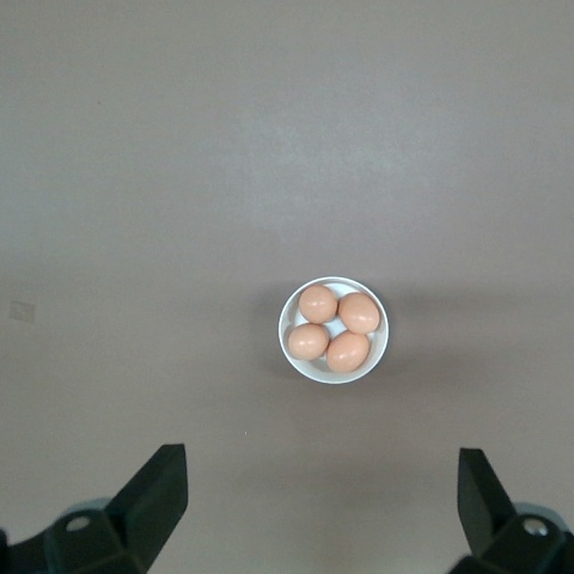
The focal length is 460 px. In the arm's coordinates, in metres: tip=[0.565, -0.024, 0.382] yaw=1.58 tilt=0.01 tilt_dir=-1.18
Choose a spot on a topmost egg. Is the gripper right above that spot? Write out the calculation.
Topmost egg: pixel (318, 304)
Going straight down, the gripper lands at: (346, 306)
Offset right in the picture ≈ -0.029 m
Offset up in the picture ≈ 0.004 m
Picture right, in the arm's axes = (cos(yaw), sin(yaw)) = (cos(1.58), sin(1.58)) = (-0.009, 1.000)
Picture up, in the arm's axes = (-sin(yaw), cos(yaw)) = (-1.000, -0.009)
Move = offset right · picture right + offset up · picture up = -0.029 · (-0.009, 1.000) + 0.004 · (-1.000, -0.009) = (-0.004, -0.029) m
New position = tip + move = (0.565, -0.024) + (-0.004, -0.029) = (0.561, -0.053) m
Length of the move = √((-0.004)² + (-0.029)²) = 0.029 m
Lined up (within 0.02 m)? 0.029 ≥ 0.02, so no
